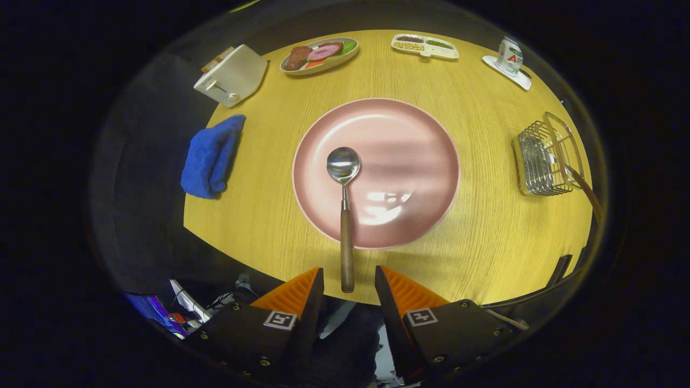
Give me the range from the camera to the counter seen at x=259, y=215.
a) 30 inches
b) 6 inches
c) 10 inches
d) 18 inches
c
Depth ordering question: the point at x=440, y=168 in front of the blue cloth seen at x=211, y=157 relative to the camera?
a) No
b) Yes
b
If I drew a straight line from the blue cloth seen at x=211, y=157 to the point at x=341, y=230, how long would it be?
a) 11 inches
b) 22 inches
a
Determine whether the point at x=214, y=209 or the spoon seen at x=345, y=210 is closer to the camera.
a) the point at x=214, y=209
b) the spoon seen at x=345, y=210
b
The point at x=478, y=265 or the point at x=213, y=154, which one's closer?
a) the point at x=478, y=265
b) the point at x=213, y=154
a
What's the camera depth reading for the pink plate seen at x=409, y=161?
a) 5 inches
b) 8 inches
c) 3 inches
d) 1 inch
b
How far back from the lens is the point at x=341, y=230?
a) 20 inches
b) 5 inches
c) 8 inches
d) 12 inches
c
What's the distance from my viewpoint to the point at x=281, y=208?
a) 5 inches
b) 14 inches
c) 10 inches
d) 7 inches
c
